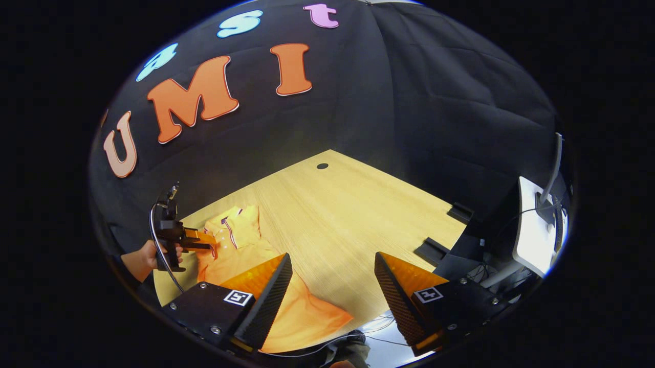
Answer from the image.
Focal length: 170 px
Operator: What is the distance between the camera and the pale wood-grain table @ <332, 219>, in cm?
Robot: About 44.0 cm
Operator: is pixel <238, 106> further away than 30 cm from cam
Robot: Yes
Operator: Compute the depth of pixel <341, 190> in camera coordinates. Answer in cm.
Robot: About 54.4 cm
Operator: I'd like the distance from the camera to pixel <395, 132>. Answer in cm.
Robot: About 66.0 cm
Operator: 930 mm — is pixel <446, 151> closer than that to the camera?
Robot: Yes
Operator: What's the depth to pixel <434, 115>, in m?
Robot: About 0.487 m
